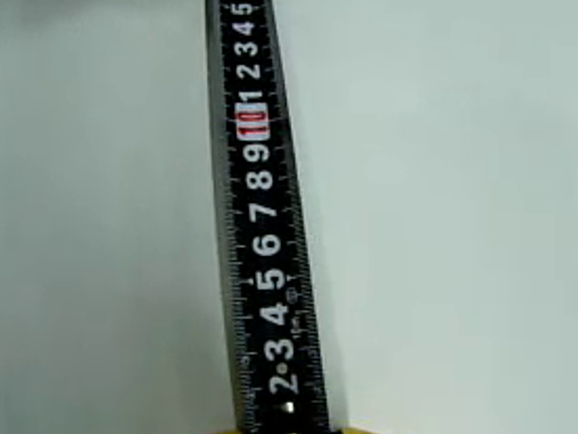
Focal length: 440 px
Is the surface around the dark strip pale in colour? Yes, it is pale.
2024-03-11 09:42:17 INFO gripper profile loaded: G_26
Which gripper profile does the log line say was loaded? G_26
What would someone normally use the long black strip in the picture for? It is a measuring tape, normally used to measure lengths.
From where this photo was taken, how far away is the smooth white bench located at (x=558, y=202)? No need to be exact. 14 centimetres.
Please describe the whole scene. A black measuring tape with white numbers runs from the bottom of the picture up to the top edge. It lies on a plain, pale surface with soft shadows. Small bits of yellow show at the bottom edge.
